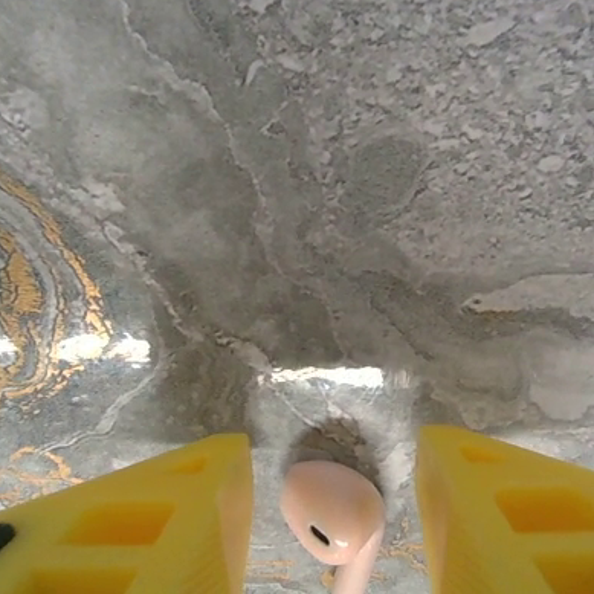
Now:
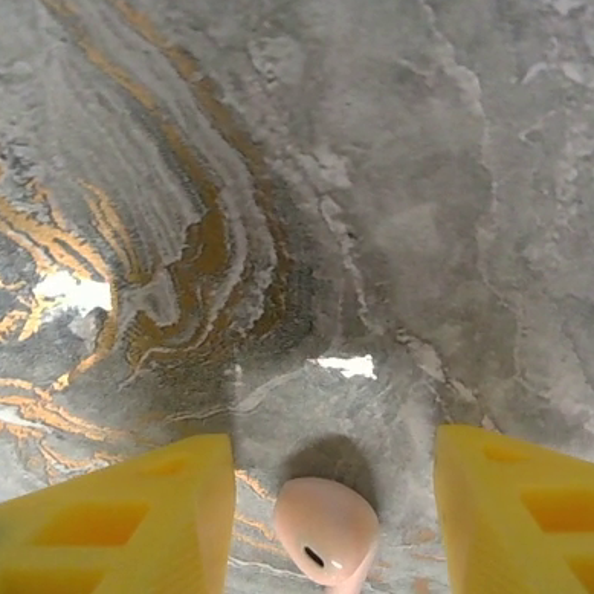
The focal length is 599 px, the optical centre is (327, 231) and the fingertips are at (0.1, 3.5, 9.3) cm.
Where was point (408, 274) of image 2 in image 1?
[206, 279]
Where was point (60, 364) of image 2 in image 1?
out of view
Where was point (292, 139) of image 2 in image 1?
[59, 177]
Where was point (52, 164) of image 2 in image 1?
out of view
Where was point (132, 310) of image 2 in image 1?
out of view
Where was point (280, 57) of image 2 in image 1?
[24, 107]
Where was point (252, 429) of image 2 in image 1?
[117, 449]
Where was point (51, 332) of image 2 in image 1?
out of view
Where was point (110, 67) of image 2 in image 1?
out of view
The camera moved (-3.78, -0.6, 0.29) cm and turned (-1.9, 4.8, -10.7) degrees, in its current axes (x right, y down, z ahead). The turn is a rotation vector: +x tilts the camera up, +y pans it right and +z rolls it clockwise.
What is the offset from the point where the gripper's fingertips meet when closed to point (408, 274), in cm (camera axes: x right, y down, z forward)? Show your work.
Same point in image 1: (206, 279)
Lens distortion: small
Corrected for the turn = (206, 279) rotated by (1.9, -4.8, 10.7) degrees = (148, 231)
Shift in x = 148 - 408 = -260 px
Pixels from centre = 148 - 327 = -179 px
Depth = (focal length · move right - pixels from centre · move ahead) / shift = (599 · (-3.78) - (-179) · 0.29) / (-260) = (-2264.22 - (-51.91)) / (-260) = -2212.31 / (-260) = 8.5 cm
Right of the camera = (x - centre x) · depth / focal length = (408 - 327) · 8.5 / 599 = 1.1 cm
Down from the camera = (y - centre y) · depth / focal length = (274 - 231) · 8.5 / 599 = 0.6 cm
From the fingertips = (right, down, depth) - fingertips = (1.1, 0.6, 8.5) - (0.1, 3.5, 9.3) = (1.0, -2.9, -0.8) cm
Between the fingers? no
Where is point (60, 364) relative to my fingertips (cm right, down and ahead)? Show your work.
Same point in image 1: out of view, so can't triangulate
Depth by eye ≈ 8.9 cm
Right of the camera = (x - centre x) · depth / focal length = (60 - 327) · 8.9 / 599 = -4.0 cm
Down from the camera = (y - centre y) · depth / focal length = (364 - 231) · 8.9 / 599 = 2.0 cm
From the fingertips = (right, down, depth) - fingertips = (-4.0, 2.0, 8.9) - (0.1, 3.5, 9.3) = (-4.1, -1.5, -0.4) cm
Between the fingers? maybe
